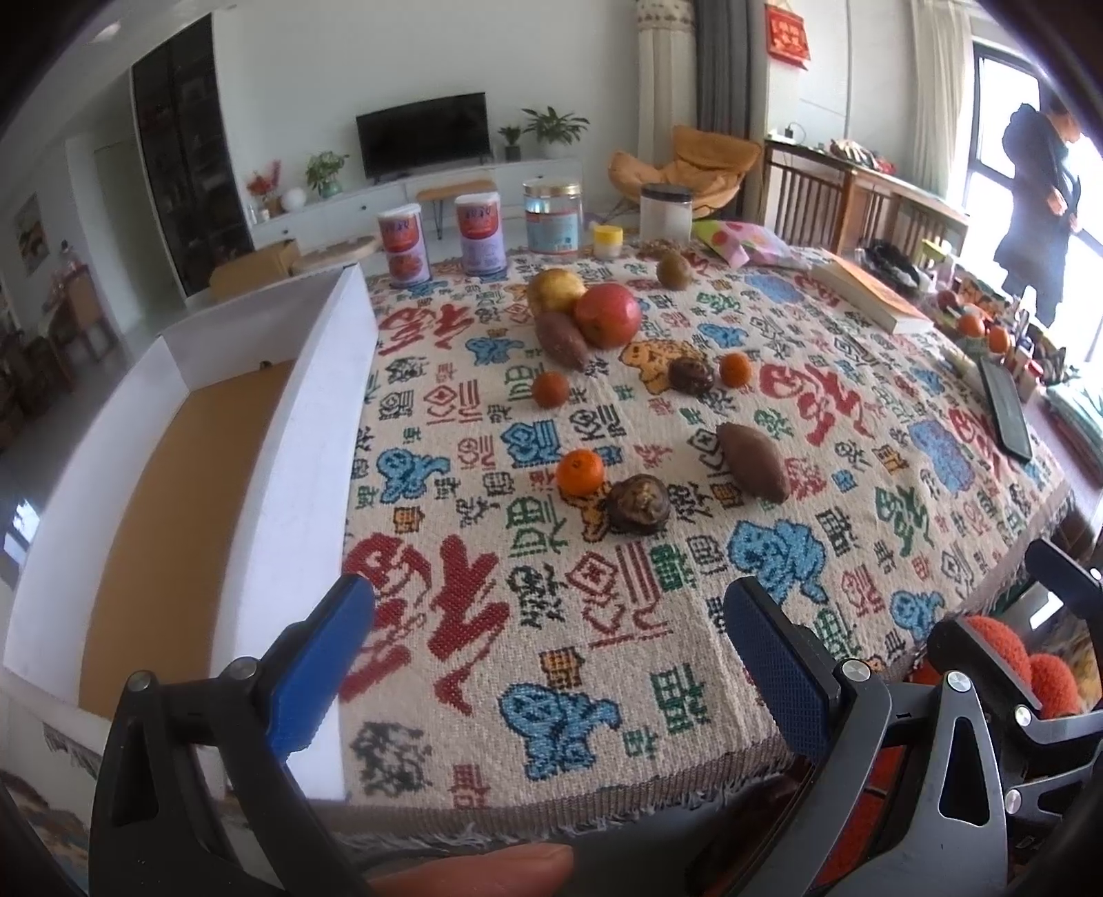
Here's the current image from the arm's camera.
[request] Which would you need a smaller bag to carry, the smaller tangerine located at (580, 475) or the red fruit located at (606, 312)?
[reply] The smaller tangerine.
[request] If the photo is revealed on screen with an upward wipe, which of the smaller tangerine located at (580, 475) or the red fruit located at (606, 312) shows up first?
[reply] The smaller tangerine.
